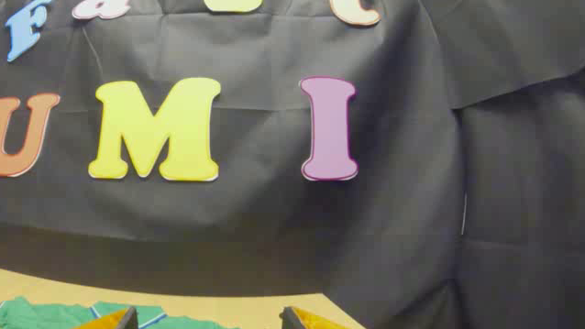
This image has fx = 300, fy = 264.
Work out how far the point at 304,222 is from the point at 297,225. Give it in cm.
approximately 2.2 cm
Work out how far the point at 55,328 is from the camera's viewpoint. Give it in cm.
approximately 33.0 cm
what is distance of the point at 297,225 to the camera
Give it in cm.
approximately 73.3 cm
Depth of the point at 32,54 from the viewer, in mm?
approximately 650 mm
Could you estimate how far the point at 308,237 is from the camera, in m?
approximately 0.742 m
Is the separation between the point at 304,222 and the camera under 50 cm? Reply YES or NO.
NO
